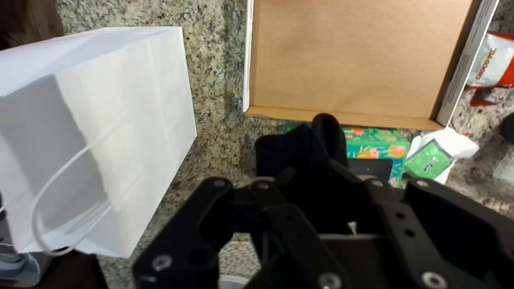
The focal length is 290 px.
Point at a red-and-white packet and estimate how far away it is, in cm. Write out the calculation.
Location: (491, 73)
Endpoints: (490, 32), (490, 86)
Span in pixels = 86 - 32 = 54 px
Physical span: about 9.3 cm
Depth = focal length * physical span / span in pixels = 290 * 9.3 / 54 = 49.9 cm
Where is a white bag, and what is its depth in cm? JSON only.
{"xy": [97, 101], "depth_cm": 30.6}
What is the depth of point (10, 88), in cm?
25.8
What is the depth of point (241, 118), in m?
0.625
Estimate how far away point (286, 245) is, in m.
0.085
